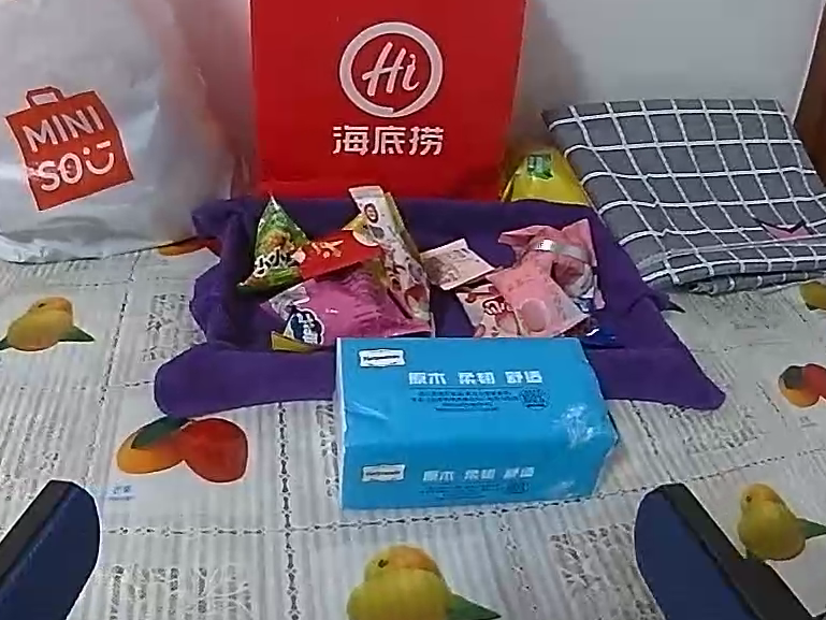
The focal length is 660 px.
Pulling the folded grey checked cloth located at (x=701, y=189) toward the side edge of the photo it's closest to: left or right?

right

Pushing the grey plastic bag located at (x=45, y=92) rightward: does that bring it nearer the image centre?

yes

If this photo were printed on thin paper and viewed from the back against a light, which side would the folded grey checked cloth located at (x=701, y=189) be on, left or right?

left

